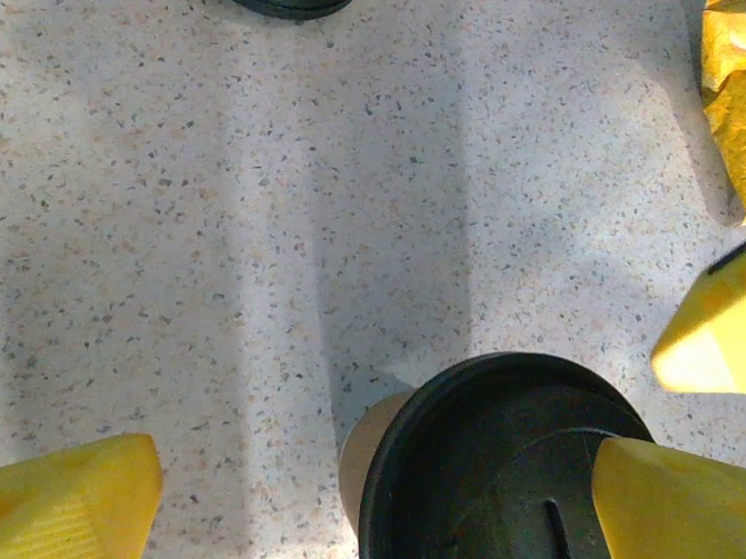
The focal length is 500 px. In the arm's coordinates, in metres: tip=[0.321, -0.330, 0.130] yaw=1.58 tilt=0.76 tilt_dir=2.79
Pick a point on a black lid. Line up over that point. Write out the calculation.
Black lid: at (478, 492)
Spot straight below the gripper: (284, 426)
Error right in the picture: about 0.028 m
Error up in the picture: about -0.008 m
Picture right, in the arm's axes = (cos(yaw), sin(yaw)) = (cos(1.58), sin(1.58)) = (-0.009, 1.000)
Picture up, in the arm's axes = (-sin(yaw), cos(yaw)) = (-1.000, -0.009)
Move = error right * picture right + error up * picture up = 0.028 * (-0.009, 1.000) + (-0.008) * (-1.000, -0.009) = (0.008, 0.028) m
New position = tip + move = (0.321, -0.330) + (0.008, 0.028) = (0.329, -0.302) m
Length of the move = sqrt(0.008^2 + 0.028^2) = 0.029 m
Lined up already (within 0.02 m)? 0.029 >= 0.02, so no
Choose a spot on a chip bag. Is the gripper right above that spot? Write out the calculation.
Chip bag: at (742, 14)
Spot straight below the gripper: (284, 426)
Error right in the picture: about 0.220 m
Error up in the picture: about 0.205 m
Picture right, in the arm's axes = (cos(yaw), sin(yaw)) = (cos(1.58), sin(1.58)) = (-0.009, 1.000)
Picture up, in the arm's axes = (-sin(yaw), cos(yaw)) = (-1.000, -0.009)
Move = error right * picture right + error up * picture up = 0.220 * (-0.009, 1.000) + 0.205 * (-1.000, -0.009) = (-0.207, 0.218) m
New position = tip + move = (0.321, -0.330) + (-0.207, 0.218) = (0.114, -0.112) m
Length of the move = sqrt((-0.207)^2 + 0.218^2) = 0.301 m
Lined up (within 0.02 m)? 0.301 >= 0.02, so no
